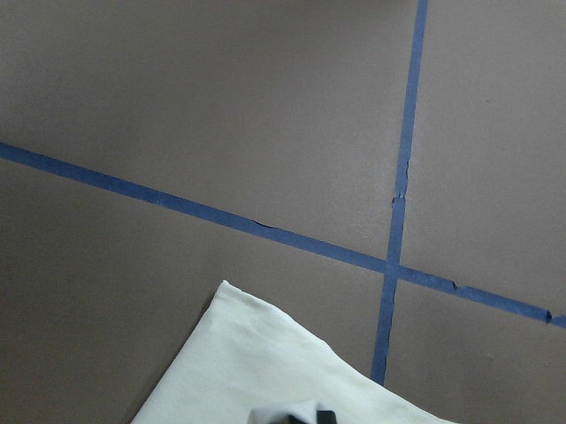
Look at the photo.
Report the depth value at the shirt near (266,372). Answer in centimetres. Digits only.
24.4

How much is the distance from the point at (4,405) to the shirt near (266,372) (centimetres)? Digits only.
14.0

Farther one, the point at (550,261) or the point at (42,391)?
point at (550,261)

